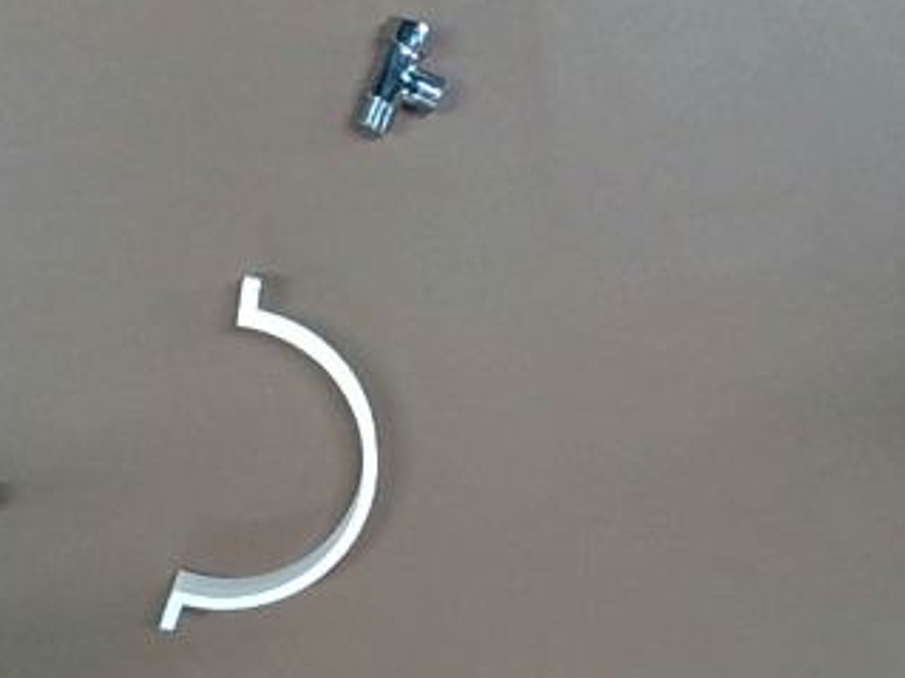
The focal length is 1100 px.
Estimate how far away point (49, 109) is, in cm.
56.9
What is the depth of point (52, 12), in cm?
56.3
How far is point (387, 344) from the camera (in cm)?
59.2
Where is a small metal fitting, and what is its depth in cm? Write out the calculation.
Position in the image: (407, 83)
Endpoints: (372, 71), (443, 92)
Apparent size = sqrt((443 - 372)**2 + (92 - 71)**2) = 74 px
Physical size ~ 3.8 cm
Depth = focal length * physical size / apparent size = 1100 * 3.8 / 74 = 56.5 cm
